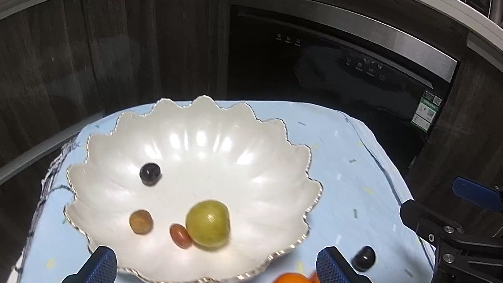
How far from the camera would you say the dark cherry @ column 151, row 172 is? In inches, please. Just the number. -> 12.2
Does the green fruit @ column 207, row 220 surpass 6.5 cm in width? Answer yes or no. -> no
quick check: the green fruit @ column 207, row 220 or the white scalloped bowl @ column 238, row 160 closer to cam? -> green fruit
